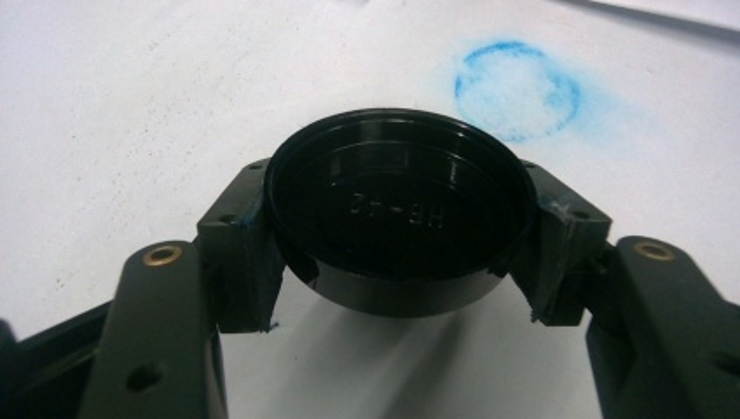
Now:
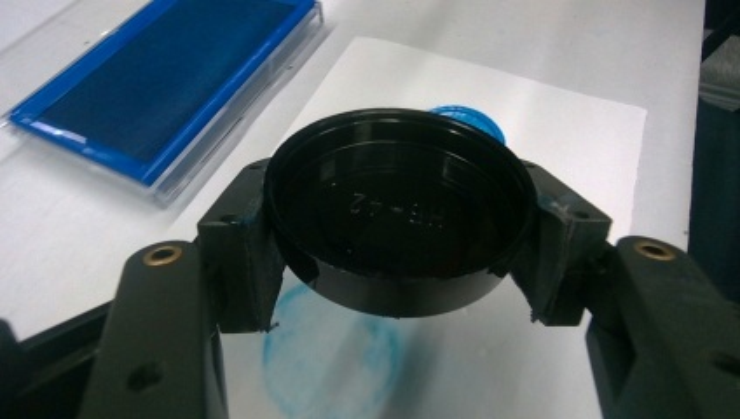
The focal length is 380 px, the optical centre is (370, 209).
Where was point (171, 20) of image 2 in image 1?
out of view
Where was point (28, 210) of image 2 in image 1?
out of view
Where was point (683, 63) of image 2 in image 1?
out of view
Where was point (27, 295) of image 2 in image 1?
[254, 44]
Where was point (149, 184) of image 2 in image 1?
out of view
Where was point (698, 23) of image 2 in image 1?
out of view
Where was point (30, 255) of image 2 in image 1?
[252, 20]
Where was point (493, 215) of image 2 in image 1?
on the gripper
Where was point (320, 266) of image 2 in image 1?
on the gripper
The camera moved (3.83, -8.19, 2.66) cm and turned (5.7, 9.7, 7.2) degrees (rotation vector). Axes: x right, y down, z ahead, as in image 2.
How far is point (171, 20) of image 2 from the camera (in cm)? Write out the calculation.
Match in image 1: out of view, so can't triangulate
Estimated depth ≈ 20.2 cm
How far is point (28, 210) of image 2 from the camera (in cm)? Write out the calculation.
Match in image 1: out of view, so can't triangulate
Estimated depth ≈ 16.0 cm
